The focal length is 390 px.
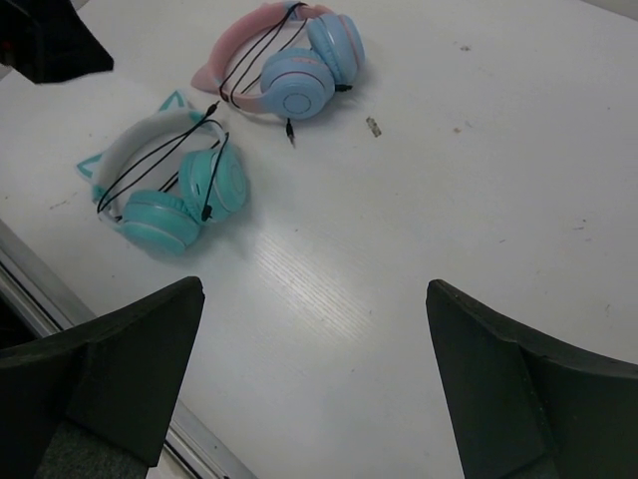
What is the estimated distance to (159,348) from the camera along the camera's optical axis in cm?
11.3

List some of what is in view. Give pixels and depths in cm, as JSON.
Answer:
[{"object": "tiny scrap", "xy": [373, 127], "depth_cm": 49.0}]

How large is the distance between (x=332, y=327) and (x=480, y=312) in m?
0.32

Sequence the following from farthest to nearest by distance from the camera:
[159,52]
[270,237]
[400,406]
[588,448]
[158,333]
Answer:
1. [159,52]
2. [270,237]
3. [400,406]
4. [158,333]
5. [588,448]

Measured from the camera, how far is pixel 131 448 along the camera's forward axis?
97 millimetres

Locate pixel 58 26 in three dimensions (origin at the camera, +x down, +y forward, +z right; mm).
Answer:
(-166, 306, -213)

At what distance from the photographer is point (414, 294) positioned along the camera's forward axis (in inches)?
16.27

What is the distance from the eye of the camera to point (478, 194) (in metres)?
0.44

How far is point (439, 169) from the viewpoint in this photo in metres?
0.46

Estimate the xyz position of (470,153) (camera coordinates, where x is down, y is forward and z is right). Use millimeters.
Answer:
(-99, 461, 168)

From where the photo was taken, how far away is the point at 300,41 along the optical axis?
21.61 inches

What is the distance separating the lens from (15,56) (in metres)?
0.31

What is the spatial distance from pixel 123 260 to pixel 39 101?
316 mm

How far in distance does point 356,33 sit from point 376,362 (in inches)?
14.75

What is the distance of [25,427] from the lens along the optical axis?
64mm

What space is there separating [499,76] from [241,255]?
392mm

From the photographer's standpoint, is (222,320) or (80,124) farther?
(80,124)

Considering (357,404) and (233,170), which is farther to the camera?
(233,170)
